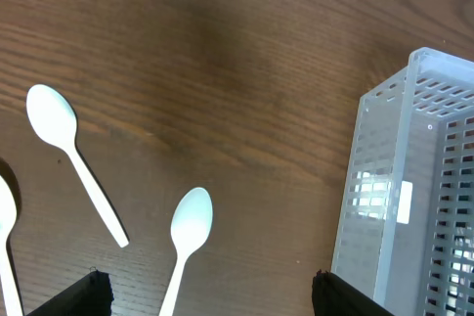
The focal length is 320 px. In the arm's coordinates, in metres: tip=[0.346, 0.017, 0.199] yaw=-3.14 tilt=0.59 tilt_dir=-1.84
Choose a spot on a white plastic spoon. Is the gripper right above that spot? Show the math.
White plastic spoon: at (192, 220)
Spot straight below the gripper: (167, 235)
Offset right in the image: about 0.023 m
Offset up in the image: about 0.014 m
Image right, in the arm's axes = (cos(yaw), sin(yaw)) = (cos(-3.14), sin(-3.14)) = (-1.000, -0.002)
Image up, in the arm's axes = (-sin(yaw), cos(yaw)) = (0.002, -1.000)
Move = offset right * image right + offset up * image up = 0.023 * (-1.000, -0.002) + 0.014 * (0.002, -1.000) = (-0.023, -0.014) m
New position = tip + move = (0.346, 0.017) + (-0.023, -0.014) = (0.323, 0.003) m
Distance to move = sqrt((-0.023)^2 + (-0.014)^2) = 0.027 m
Lined up (within 0.02 m)? 0.027 >= 0.02, so no
